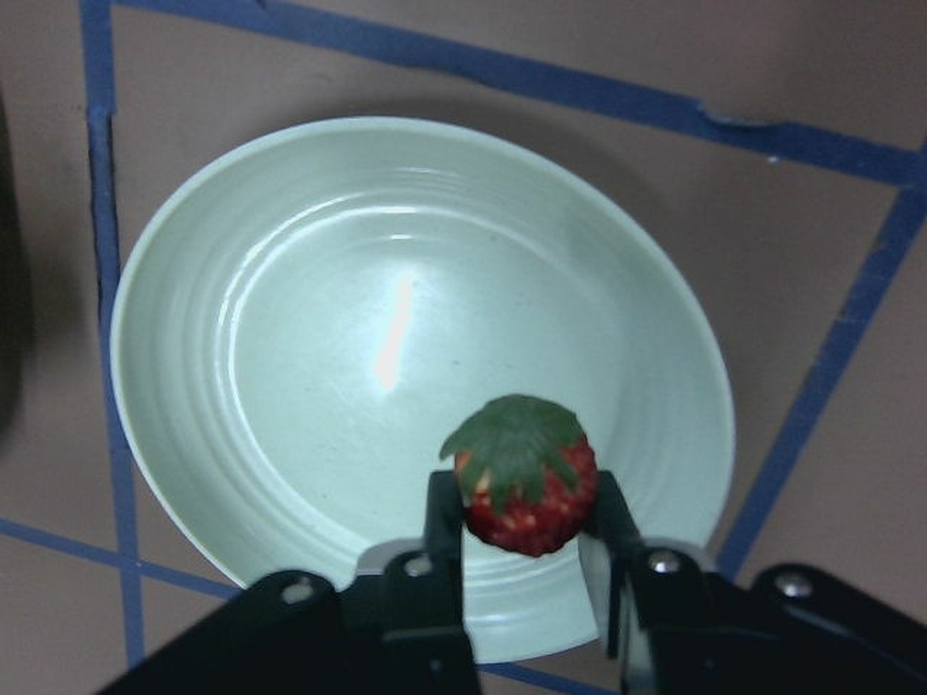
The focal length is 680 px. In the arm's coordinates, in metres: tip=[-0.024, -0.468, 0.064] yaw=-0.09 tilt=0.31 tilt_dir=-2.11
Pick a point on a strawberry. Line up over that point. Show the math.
Strawberry: pixel (520, 475)
Spot straight below the gripper: (542, 372)
Gap right in the image ≈ 0.002 m
Gap up in the image ≈ 0.027 m, after correcting for the viewing angle (in raw pixels, the point is below the landing spot)
Image right, in the arm's axes = (cos(yaw), sin(yaw)) = (cos(-0.09), sin(-0.09)) = (0.996, -0.090)
Image up, in the arm's axes = (-sin(yaw), cos(yaw)) = (0.090, 0.996)
Move = gap right · image right + gap up · image up = 0.002 · (0.996, -0.090) + 0.027 · (0.090, 0.996) = (0.004, 0.027) m
Goal = tip + move = (-0.024, -0.468) + (0.004, 0.027) = (-0.020, -0.441) m
Length of the move = √(0.004² + 0.027²) = 0.027 m
Lined up before moving (within 0.02 m)? 0.027 ≥ 0.02, so no
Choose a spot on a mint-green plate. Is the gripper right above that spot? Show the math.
Mint-green plate: pixel (320, 362)
Spot straight below the gripper: (542, 372)
Gap right in the image ≈ -0.074 m
Gap up in the image ≈ -0.002 m
Image right, in the arm's axes = (cos(yaw), sin(yaw)) = (cos(-0.09), sin(-0.09)) = (0.996, -0.090)
Image up, in the arm's axes = (-sin(yaw), cos(yaw)) = (0.090, 0.996)
Move = gap right · image right + gap up · image up = -0.074 · (0.996, -0.090) + (-0.002) · (0.090, 0.996) = (-0.074, 0.005) m
Goal = tip + move = (-0.024, -0.468) + (-0.074, 0.005) = (-0.098, -0.463) m
Length of the move = √((-0.074)² + 0.005²) = 0.074 m
Lined up (within 0.02 m)? 0.074 ≥ 0.02, so no
